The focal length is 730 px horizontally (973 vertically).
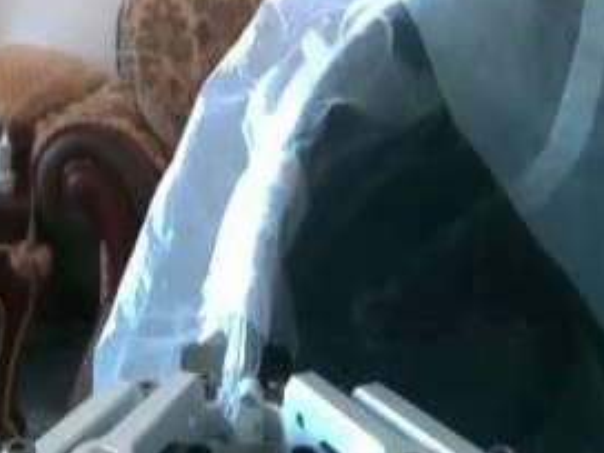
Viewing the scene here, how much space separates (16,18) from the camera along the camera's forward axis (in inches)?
91.47

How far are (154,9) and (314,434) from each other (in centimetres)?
204.6

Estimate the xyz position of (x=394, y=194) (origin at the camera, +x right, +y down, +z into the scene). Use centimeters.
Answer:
(2.8, -0.8, 23.5)

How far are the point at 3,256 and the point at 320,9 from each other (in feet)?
5.14

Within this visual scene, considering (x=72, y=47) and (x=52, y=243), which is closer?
(x=52, y=243)

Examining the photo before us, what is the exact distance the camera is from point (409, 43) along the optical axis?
0.688 ft

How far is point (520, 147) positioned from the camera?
21.6 cm

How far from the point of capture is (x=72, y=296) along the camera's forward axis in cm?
165.2

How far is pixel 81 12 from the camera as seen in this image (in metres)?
2.35

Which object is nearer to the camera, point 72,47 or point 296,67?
point 296,67

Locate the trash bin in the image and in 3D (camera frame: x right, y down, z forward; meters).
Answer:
[587, 247], at (0.083, 0.004, 0.226)

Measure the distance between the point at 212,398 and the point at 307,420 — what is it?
0.03 m

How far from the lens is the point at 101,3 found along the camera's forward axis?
7.714 ft

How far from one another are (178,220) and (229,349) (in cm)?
6.6

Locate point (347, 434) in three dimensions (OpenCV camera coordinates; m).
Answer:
(0.008, 0.030, 0.149)

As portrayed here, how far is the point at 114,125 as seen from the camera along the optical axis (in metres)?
1.58

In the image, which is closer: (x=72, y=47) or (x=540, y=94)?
(x=540, y=94)

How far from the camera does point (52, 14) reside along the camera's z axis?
233.6cm
